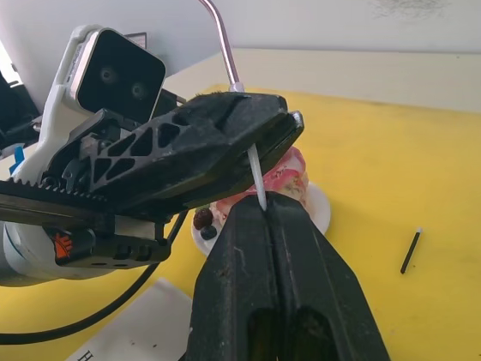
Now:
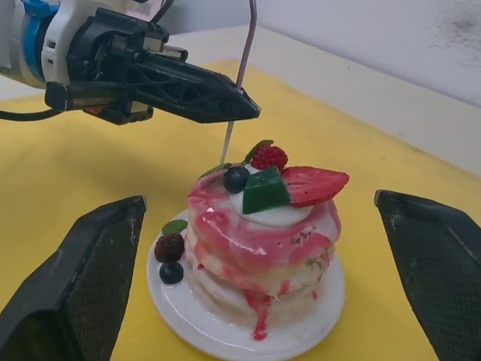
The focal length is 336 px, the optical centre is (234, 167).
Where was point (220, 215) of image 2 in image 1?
hidden
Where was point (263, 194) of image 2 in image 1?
hidden
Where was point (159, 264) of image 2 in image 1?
[199, 231]
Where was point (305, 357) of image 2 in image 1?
hidden
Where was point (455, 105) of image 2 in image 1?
[413, 58]
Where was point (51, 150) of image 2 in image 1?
hidden
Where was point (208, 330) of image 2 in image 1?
hidden
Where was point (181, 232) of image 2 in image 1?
[208, 208]
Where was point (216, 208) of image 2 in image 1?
hidden
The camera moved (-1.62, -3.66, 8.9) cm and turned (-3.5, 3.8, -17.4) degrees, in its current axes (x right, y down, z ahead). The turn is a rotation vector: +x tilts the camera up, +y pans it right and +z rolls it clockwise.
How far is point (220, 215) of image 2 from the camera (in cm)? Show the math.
Match in image 1: hidden, so can't triangulate
Depth ≈ 16.4 cm
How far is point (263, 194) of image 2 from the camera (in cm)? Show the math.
Match in image 1: hidden, so can't triangulate
Depth ≈ 15.9 cm
